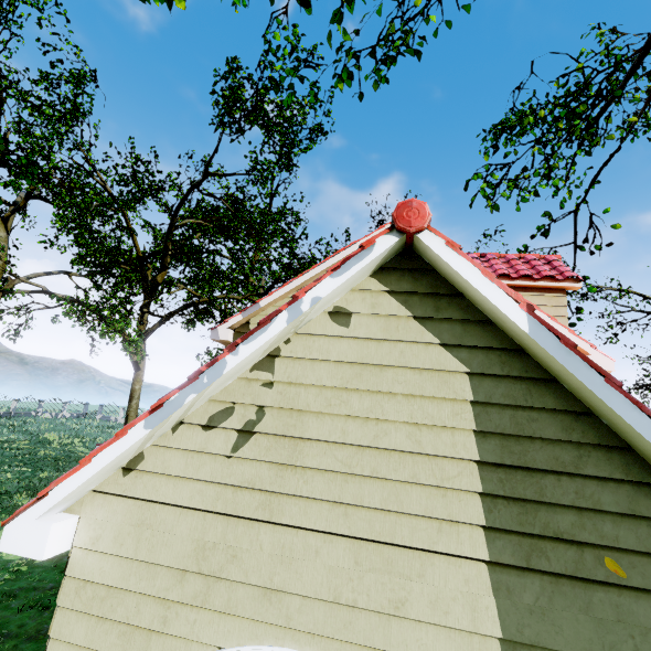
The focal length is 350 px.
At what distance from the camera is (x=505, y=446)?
3024mm

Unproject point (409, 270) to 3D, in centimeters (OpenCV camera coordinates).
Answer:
(86, -55, 357)

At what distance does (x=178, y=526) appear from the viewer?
3.30m

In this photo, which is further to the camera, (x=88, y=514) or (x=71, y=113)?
(x=71, y=113)

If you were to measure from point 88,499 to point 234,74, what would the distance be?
14.8 metres

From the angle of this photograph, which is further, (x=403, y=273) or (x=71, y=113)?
(x=71, y=113)

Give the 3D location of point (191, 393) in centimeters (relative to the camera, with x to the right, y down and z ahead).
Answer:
(-125, 63, 330)

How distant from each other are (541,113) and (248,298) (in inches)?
705

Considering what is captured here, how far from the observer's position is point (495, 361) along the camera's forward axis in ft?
10.5

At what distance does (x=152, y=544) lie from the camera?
3.28m

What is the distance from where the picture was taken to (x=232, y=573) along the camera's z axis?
3106 millimetres

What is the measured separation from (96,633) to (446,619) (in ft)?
10.0

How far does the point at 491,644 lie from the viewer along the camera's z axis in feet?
8.82

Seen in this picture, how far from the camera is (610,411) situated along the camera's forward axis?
2741 millimetres

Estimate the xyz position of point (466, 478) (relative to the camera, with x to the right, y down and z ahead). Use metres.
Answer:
(1.20, 1.30, 3.01)

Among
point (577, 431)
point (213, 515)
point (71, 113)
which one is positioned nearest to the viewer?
point (577, 431)

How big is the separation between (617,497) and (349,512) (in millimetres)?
2149

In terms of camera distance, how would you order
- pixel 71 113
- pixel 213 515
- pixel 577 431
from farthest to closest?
pixel 71 113 → pixel 213 515 → pixel 577 431

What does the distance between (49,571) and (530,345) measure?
12.1 m

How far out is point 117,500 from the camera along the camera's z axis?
3468mm

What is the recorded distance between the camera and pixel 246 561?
3.12 metres

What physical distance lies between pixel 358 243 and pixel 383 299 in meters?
5.65
